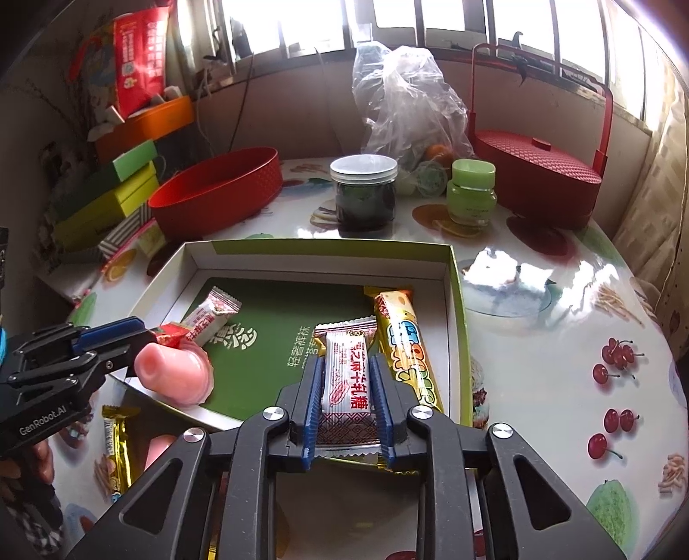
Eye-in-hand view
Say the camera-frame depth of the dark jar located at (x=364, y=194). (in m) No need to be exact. 0.25
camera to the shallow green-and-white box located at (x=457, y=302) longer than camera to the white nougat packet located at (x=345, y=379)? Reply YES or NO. YES
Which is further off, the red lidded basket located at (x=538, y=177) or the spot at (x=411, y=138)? spot at (x=411, y=138)
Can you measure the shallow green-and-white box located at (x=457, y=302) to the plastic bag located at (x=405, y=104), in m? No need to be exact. 0.26
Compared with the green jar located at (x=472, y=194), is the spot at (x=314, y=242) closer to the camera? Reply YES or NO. YES
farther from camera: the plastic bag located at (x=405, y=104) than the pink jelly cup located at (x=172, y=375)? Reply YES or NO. YES
